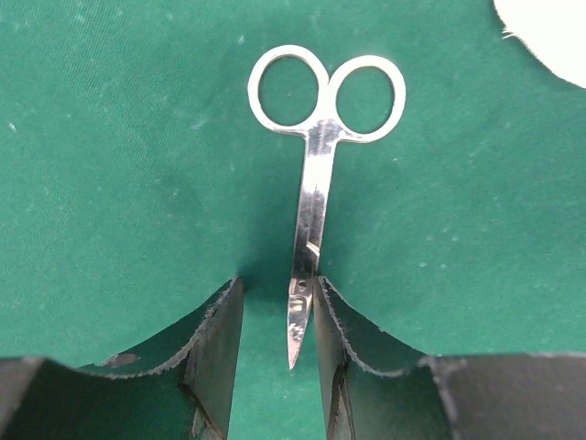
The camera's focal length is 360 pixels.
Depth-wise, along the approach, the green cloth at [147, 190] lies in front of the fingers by 20 millimetres.
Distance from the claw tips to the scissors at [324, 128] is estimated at 64 millimetres.
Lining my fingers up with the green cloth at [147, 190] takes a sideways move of 50 millimetres to the left.
